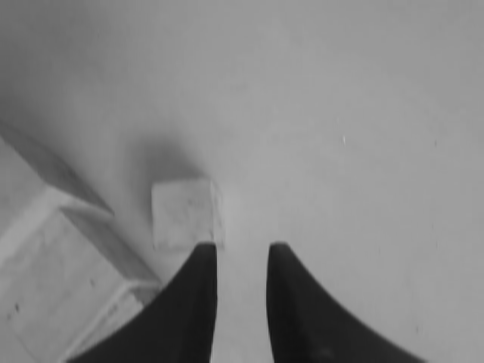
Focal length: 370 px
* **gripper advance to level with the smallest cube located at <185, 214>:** 10.4 cm
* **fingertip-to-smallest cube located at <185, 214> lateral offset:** left: 3.2 cm
